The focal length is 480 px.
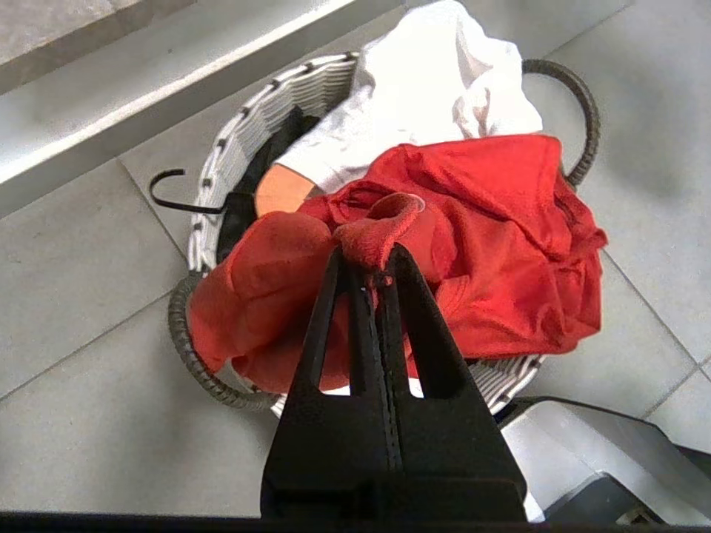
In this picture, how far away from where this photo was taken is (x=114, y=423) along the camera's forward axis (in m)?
0.674

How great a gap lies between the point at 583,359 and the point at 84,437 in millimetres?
766

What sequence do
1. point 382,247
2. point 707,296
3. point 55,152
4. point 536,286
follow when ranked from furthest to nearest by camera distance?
1. point 707,296
2. point 55,152
3. point 536,286
4. point 382,247

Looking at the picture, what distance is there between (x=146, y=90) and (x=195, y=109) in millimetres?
109

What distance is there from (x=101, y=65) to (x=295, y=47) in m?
0.344

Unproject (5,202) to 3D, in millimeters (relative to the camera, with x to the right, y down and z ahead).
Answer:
(-502, -92, 669)

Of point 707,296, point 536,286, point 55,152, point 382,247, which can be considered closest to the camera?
point 382,247

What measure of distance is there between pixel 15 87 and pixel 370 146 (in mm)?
397

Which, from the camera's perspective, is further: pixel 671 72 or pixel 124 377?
pixel 671 72

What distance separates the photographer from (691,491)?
549 mm

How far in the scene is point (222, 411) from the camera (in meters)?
0.709

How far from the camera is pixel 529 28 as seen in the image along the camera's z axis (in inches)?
37.60

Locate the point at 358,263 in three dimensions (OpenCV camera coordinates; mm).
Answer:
(1, -1, 125)

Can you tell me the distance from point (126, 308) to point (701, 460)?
767 mm

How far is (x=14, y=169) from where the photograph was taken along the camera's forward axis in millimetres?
628

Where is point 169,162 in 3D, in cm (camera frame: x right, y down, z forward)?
(-30.3, -17.1, 77.8)

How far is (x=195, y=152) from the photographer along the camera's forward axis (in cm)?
79.2

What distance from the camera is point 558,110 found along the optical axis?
3.136 feet

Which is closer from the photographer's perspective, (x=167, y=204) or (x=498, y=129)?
(x=498, y=129)

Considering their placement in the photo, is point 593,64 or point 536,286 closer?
point 536,286

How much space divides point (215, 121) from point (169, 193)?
146 millimetres

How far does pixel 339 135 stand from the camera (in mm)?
471

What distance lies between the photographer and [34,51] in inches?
20.29
